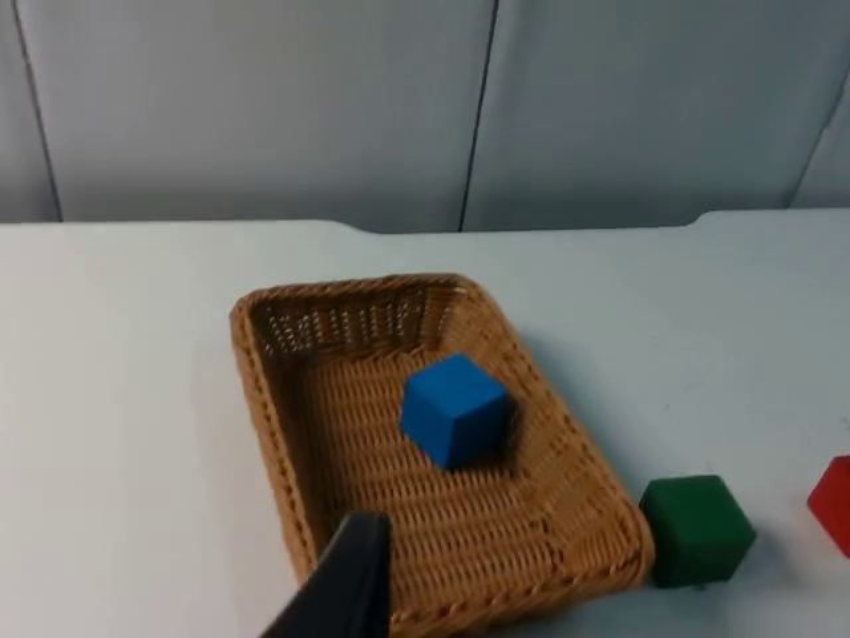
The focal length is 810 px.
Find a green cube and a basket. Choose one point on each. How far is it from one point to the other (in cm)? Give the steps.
Green cube: at (704, 534), depth ≈ 48.8 cm
Basket: at (533, 531), depth ≈ 52.6 cm
Offset across the image ≈ 9.7 cm
Depth offset = 52.6 - 48.8 = 3.8 cm
Distance = √(offset across the image² + depth offset²) = √(9.7² + 3.8²) = 10.4 cm
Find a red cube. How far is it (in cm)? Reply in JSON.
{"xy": [821, 497], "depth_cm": 57.1}
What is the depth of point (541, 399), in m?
0.54
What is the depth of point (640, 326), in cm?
73.2
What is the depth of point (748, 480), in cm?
59.8
